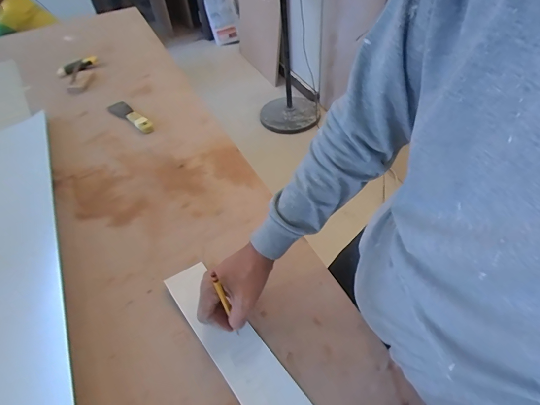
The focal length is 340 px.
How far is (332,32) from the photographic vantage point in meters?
1.897

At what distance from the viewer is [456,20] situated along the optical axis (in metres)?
0.241

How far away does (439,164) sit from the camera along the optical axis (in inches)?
10.72

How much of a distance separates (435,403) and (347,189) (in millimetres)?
272

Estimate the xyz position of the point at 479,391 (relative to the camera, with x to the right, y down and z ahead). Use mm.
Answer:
(185, 167, 300)

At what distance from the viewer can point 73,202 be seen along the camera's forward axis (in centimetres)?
73.0

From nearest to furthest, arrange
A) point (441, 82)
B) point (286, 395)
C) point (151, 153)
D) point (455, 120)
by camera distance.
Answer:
point (455, 120) < point (441, 82) < point (286, 395) < point (151, 153)

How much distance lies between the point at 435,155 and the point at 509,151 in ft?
0.219

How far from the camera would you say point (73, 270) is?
0.606 metres

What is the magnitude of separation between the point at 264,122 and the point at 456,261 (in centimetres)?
212.4

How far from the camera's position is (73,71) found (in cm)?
110.9

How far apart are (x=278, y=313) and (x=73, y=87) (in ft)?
3.260

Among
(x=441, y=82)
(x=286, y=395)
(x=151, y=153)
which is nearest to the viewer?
(x=441, y=82)

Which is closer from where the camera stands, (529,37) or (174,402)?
(529,37)

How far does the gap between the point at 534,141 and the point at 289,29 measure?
219.3 cm

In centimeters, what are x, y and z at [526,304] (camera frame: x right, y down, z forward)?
(17.0, 6.8, 22.6)

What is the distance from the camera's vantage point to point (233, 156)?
816 mm

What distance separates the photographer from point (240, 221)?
0.664 metres

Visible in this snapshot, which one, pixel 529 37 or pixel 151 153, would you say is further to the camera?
pixel 151 153

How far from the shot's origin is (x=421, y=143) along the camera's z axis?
10.99 inches

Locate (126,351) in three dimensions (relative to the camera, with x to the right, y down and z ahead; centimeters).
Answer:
(-21.4, 22.2, 50.7)

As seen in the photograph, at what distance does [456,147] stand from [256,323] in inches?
15.18

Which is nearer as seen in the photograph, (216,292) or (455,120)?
(455,120)
